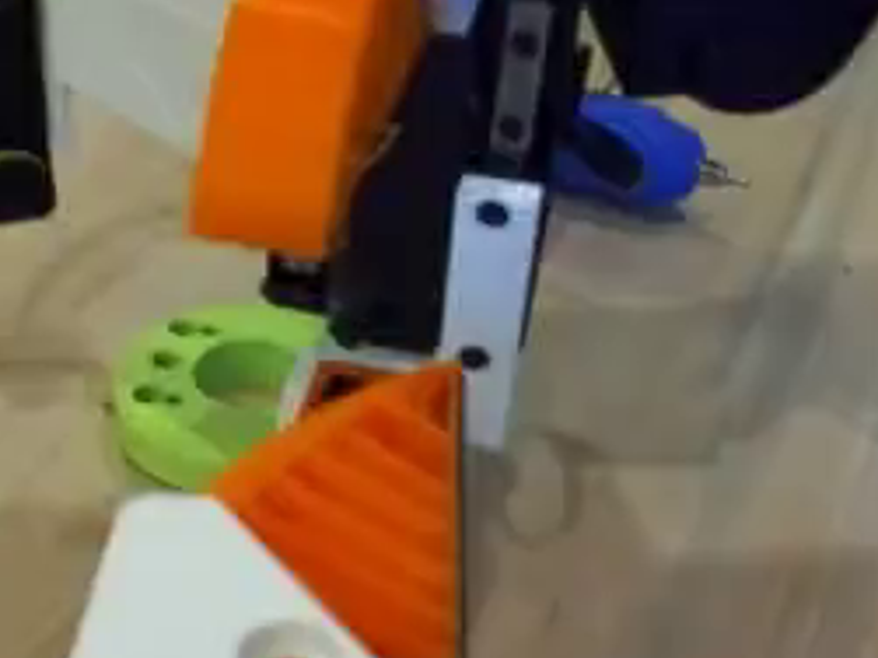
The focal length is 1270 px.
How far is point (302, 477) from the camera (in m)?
0.17
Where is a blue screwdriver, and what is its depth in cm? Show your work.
Location: (638, 162)
Edges: (637, 212), (664, 115)
Size in pixels = sqrt((664 - 637)**2 + (212 - 115)**2) = 101 px
Actual size ~ 4.5 cm
Depth = focal length * actual size / size in pixels = 1270 * 4.5 / 101 = 56.6 cm
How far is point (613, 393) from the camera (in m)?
0.47
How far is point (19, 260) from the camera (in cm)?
50.0
